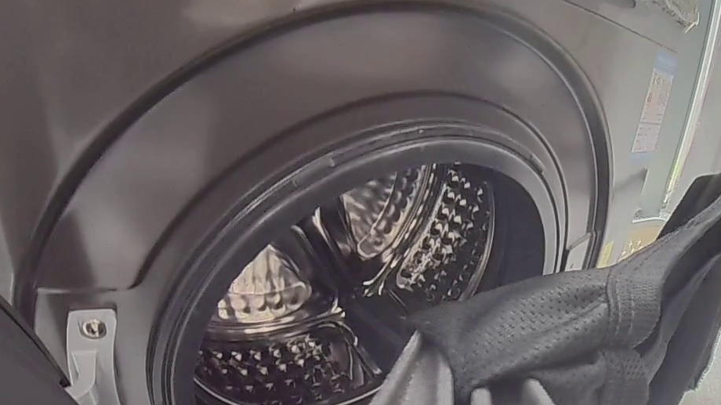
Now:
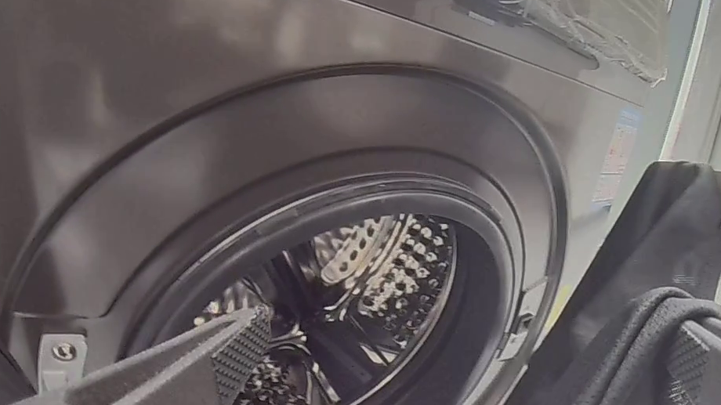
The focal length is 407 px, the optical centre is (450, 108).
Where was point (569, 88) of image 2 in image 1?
[605, 29]
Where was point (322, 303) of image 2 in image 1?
[360, 279]
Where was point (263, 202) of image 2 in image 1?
[297, 152]
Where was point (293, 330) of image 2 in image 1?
[332, 308]
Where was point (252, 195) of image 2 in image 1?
[286, 145]
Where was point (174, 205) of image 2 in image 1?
[203, 158]
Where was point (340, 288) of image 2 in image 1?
[377, 262]
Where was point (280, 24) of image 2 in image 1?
out of view
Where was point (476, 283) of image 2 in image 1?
[516, 246]
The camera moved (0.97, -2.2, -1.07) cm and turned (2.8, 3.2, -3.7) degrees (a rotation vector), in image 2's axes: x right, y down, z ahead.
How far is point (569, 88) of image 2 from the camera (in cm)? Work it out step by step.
In image 1: (605, 29)
Lens distortion: too large to triangulate
Depth ≈ 31.0 cm
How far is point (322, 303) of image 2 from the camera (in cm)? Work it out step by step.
In image 1: (360, 279)
Lens distortion: too large to triangulate
Depth ≈ 58.5 cm
